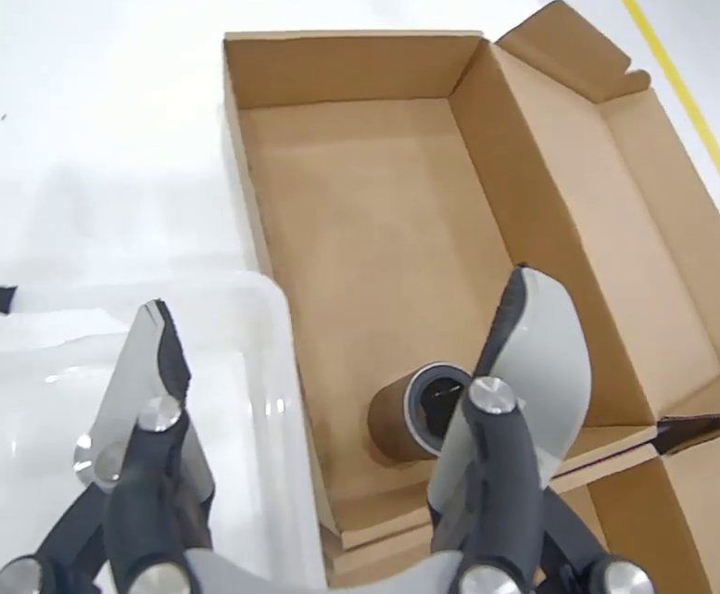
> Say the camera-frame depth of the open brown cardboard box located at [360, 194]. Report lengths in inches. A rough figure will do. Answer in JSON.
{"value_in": 14}
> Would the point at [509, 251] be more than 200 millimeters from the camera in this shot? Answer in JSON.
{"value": true}
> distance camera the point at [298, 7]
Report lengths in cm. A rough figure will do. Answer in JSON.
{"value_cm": 41}
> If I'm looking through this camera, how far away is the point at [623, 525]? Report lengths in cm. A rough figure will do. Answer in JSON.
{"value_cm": 29}
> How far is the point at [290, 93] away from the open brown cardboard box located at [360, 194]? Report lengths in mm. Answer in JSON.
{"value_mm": 98}
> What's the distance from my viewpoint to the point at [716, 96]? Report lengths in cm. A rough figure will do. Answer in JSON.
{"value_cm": 168}
